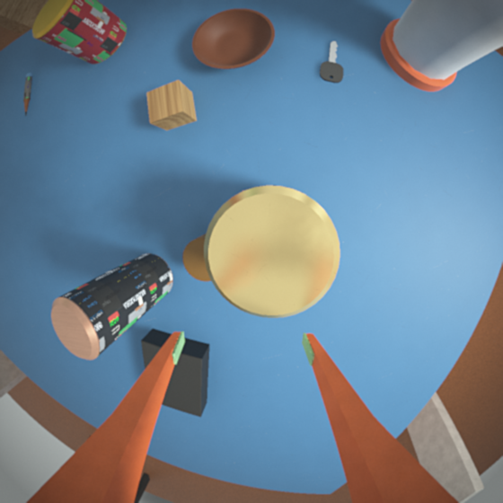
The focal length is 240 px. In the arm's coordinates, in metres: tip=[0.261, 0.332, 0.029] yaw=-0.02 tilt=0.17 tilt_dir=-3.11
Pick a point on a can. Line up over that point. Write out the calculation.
Can: at (271, 251)
Going straight down, the gripper lands at: (266, 265)
Offset right in the image ≈ 0.011 m
Offset up in the image ≈ 0.041 m
Image right, in the arm's axes = (cos(yaw), sin(yaw)) = (cos(-0.02), sin(-0.02)) = (1.000, -0.020)
Image up, in the arm's axes = (-sin(yaw), cos(yaw)) = (0.020, 1.000)
Move = offset right × image right + offset up × image up = 0.011 × (1.000, -0.020) + 0.041 × (0.020, 1.000) = (0.012, 0.041) m
New position = tip + move = (0.261, 0.332) + (0.012, 0.041) = (0.273, 0.373) m
Distance to move = √(0.012² + 0.041²) = 0.043 m
Lined up before moving (within 0.02 m)? 0.043 ≥ 0.02, so no
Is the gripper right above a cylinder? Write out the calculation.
Cylinder: at (196, 259)
Going straight down, the gripper lands at: (266, 265)
Offset right in the image ≈ -0.061 m
Offset up in the image ≈ 0.011 m
Image right, in the arm's axes = (cos(yaw), sin(yaw)) = (cos(-0.02), sin(-0.02)) = (1.000, -0.020)
Image up, in the arm's axes = (-sin(yaw), cos(yaw)) = (0.020, 1.000)
Move = offset right × image right + offset up × image up = -0.061 × (1.000, -0.020) + 0.011 × (0.020, 1.000) = (-0.061, 0.012) m
New position = tip + move = (0.261, 0.332) + (-0.061, 0.012) = (0.200, 0.344) m
Distance to move = √((-0.061)² + 0.012²) = 0.062 m
Lined up (within 0.02 m)? 0.062 ≥ 0.02, so no
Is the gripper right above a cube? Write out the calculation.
Cube: at (171, 106)
Going straight down, the gripper lands at: (266, 265)
Offset right in the image ≈ -0.086 m
Offset up in the image ≈ 0.151 m
Image right, in the arm's axes = (cos(yaw), sin(yaw)) = (cos(-0.02), sin(-0.02)) = (1.000, -0.020)
Image up, in the arm's axes = (-sin(yaw), cos(yaw)) = (0.020, 1.000)
Move = offset right × image right + offset up × image up = -0.086 × (1.000, -0.020) + 0.151 × (0.020, 1.000) = (-0.083, 0.153) m
New position = tip + move = (0.261, 0.332) + (-0.083, 0.153) = (0.178, 0.485) m
Distance to move = √((-0.083)² + 0.153²) = 0.174 m
Lined up (within 0.02 m)? 0.174 ≥ 0.02, so no
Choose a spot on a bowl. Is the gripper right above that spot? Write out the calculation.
Bowl: at (233, 39)
Going straight down, the gripper lands at: (266, 265)
Offset right in the image ≈ -0.040 m
Offset up in the image ≈ 0.240 m
Image right, in the arm's axes = (cos(yaw), sin(yaw)) = (cos(-0.02), sin(-0.02)) = (1.000, -0.020)
Image up, in the arm's axes = (-sin(yaw), cos(yaw)) = (0.020, 1.000)
Move = offset right × image right + offset up × image up = -0.040 × (1.000, -0.020) + 0.240 × (0.020, 1.000) = (-0.035, 0.241) m
New position = tip + move = (0.261, 0.332) + (-0.035, 0.241) = (0.226, 0.573) m
Distance to move = √((-0.035)² + 0.241²) = 0.244 m
Lined up (within 0.02 m)? 0.244 ≥ 0.02, so no
